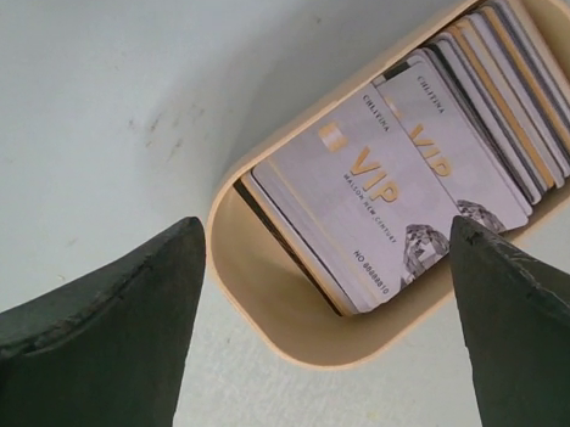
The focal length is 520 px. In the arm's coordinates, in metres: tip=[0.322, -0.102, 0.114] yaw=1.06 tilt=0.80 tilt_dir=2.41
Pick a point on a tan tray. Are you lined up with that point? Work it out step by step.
Tan tray: at (319, 340)
Going straight down, the gripper lands at: (290, 191)
Offset right in the picture ≈ 0.012 m
Offset up in the picture ≈ -0.067 m
Picture right, in the arm's axes = (cos(yaw), sin(yaw)) = (cos(1.06), sin(1.06)) = (0.489, 0.872)
Picture up, in the arm's axes = (-sin(yaw), cos(yaw)) = (-0.872, 0.489)
Move = offset right × picture right + offset up × picture up = 0.012 × (0.489, 0.872) + (-0.067) × (-0.872, 0.489) = (0.064, -0.022) m
Target = tip + move = (0.322, -0.102) + (0.064, -0.022) = (0.386, -0.124) m
Length of the move = √(0.064² + (-0.022)²) = 0.068 m
Lined up (within 0.02 m)? 0.068 ≥ 0.02, so no
